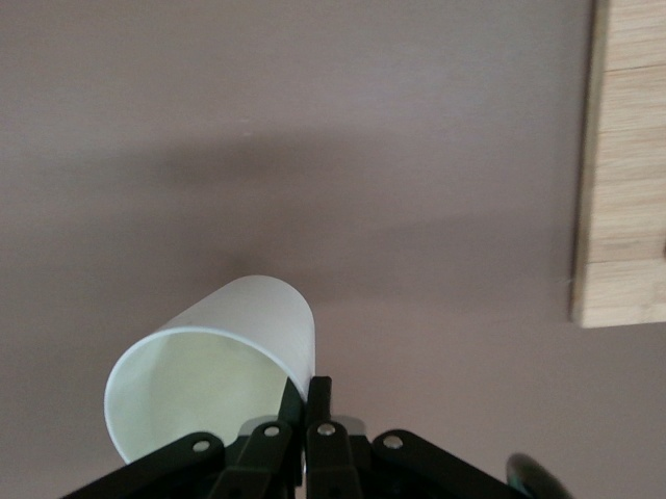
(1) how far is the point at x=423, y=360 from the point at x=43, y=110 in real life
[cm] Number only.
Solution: 34.1
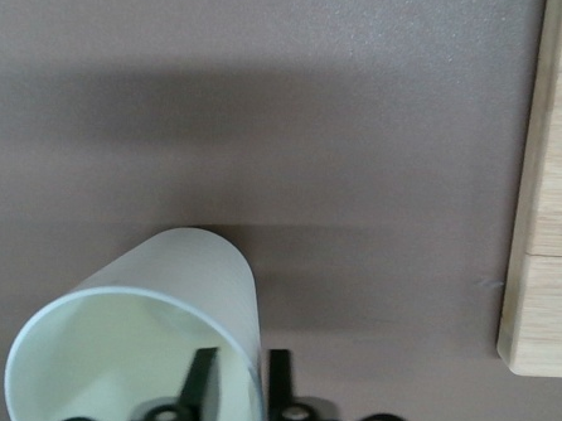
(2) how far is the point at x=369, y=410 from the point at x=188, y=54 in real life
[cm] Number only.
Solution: 17.9
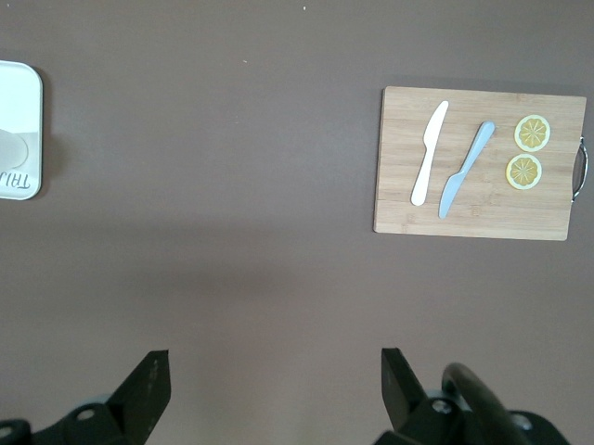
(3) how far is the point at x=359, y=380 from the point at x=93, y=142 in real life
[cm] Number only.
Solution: 62.0
